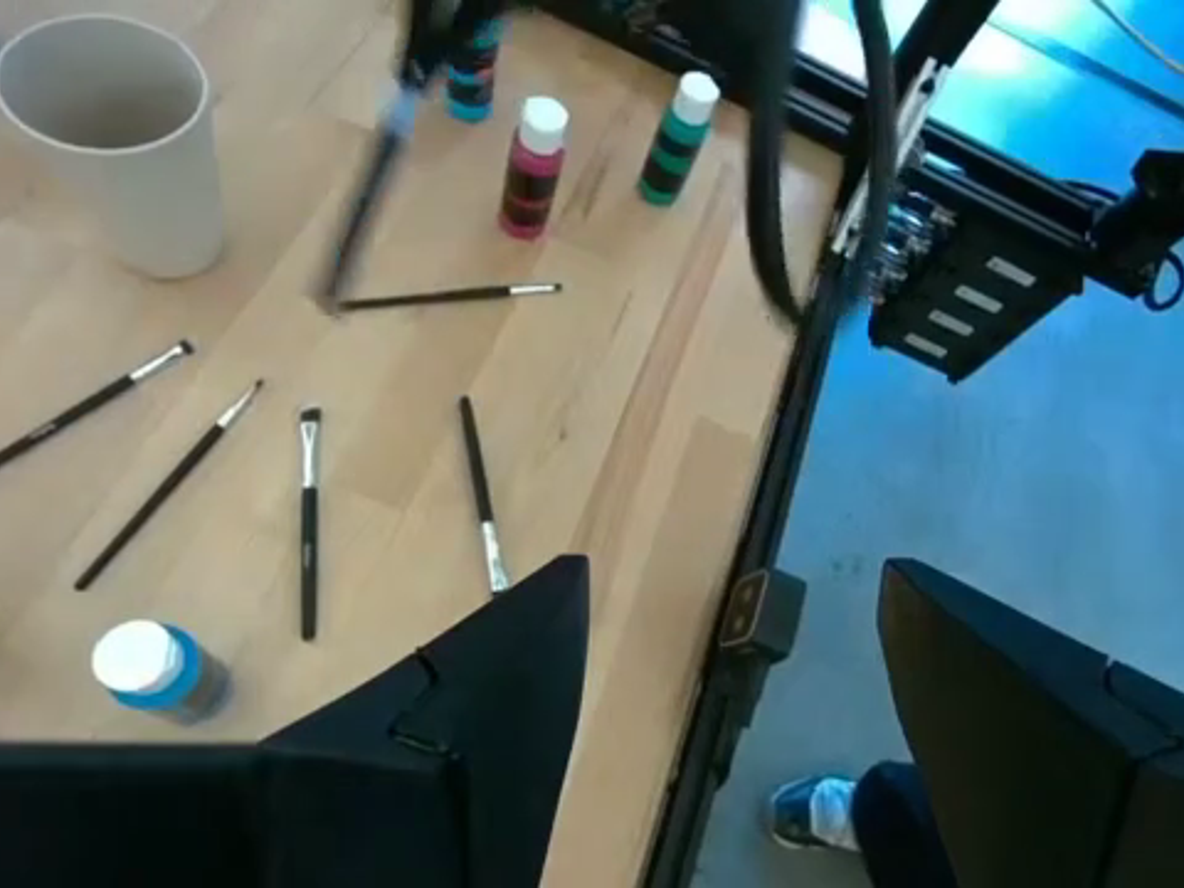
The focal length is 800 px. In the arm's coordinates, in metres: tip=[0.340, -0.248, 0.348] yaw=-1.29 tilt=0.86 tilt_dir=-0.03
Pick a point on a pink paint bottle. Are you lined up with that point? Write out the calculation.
Pink paint bottle: at (543, 119)
Where the gripper would land if lowered straight down: (456, 780)
Offset right in the picture: about 0.001 m
Offset up in the picture: about 0.358 m
Picture right, in the arm's axes = (cos(yaw), sin(yaw)) = (cos(-1.29), sin(-1.29)) = (0.277, -0.961)
Picture up, in the arm's axes = (-sin(yaw), cos(yaw)) = (0.961, 0.277)
Move = offset right * picture right + offset up * picture up = 0.001 * (0.277, -0.961) + 0.358 * (0.961, 0.277) = (0.344, 0.098) m
Target = tip + move = (0.340, -0.248) + (0.344, 0.098) = (0.684, -0.150) m
Distance to move = sqrt(0.344^2 + 0.098^2) = 0.358 m
Lined up (within 0.02 m)? 0.358 >= 0.02, so no
